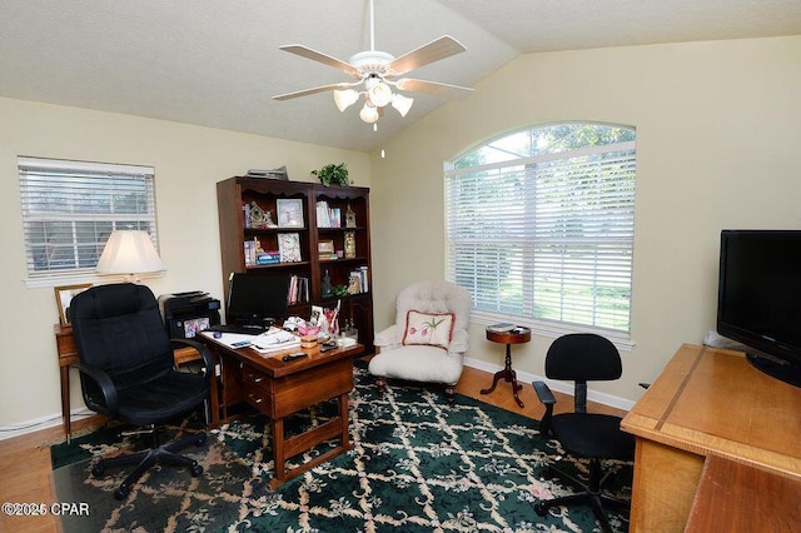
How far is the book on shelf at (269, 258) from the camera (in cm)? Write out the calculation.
Endpoints: (255, 257), (280, 257)
Actual span ≈ 24.8 cm
Apparent span = 280 - 255 = 25 px
Focal length ≈ 380 px
Depth = focal length * actual span / apparent span = 380 * 24.8 / 25 = 377.0 cm
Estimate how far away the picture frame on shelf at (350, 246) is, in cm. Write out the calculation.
Endpoints: (349, 231), (349, 258)
Actual span ≈ 32.3 cm
Apparent span = 258 - 231 = 27 px
Depth = focal length * actual span / apparent span = 380 * 32.3 / 27 = 454.6 cm
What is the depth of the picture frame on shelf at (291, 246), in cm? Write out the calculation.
Endpoints: (289, 232), (289, 263)
Actual span ≈ 31.4 cm
Apparent span = 263 - 232 = 31 px
Depth = focal length * actual span / apparent span = 380 * 31.4 / 31 = 384.9 cm
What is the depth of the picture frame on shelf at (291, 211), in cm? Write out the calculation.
Endpoints: (290, 198), (290, 228)
Actual span ≈ 30.4 cm
Apparent span = 228 - 198 = 30 px
Depth = focal length * actual span / apparent span = 380 * 30.4 / 30 = 385.1 cm
